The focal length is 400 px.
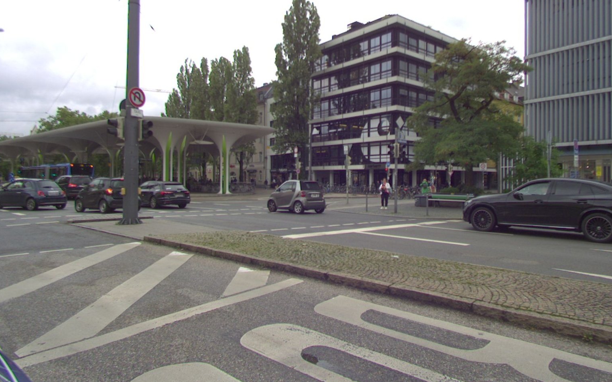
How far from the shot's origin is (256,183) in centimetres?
7839

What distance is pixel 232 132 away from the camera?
39.6 meters

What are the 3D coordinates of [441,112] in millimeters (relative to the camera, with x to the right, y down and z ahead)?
(8826, -4982, 25394)

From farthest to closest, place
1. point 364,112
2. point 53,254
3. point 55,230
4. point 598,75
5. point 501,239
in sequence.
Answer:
point 364,112 → point 598,75 → point 55,230 → point 501,239 → point 53,254

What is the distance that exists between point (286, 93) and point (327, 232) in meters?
46.3

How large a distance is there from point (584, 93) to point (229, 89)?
55.3 metres

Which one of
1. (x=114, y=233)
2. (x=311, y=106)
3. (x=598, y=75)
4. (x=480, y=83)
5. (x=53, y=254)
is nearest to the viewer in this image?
(x=53, y=254)

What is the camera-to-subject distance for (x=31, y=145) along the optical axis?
60671 mm

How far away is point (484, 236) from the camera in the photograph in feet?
34.3

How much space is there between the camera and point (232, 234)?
981 centimetres

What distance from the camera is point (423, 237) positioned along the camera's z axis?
10.4 m

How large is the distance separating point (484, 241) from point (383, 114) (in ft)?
143

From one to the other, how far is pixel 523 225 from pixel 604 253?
118 inches

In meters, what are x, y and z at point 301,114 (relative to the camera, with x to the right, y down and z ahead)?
(-0.60, -10.27, 54.79)

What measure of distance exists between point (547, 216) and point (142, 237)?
33.6 feet

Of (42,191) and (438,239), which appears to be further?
(42,191)

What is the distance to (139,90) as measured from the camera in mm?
12400

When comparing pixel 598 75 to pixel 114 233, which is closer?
pixel 114 233

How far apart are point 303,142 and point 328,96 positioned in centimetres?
860

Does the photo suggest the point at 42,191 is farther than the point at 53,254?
Yes

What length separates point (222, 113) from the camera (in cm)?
7791

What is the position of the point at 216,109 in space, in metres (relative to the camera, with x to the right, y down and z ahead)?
(-17.20, -15.46, 78.04)

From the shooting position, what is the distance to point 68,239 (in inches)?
385
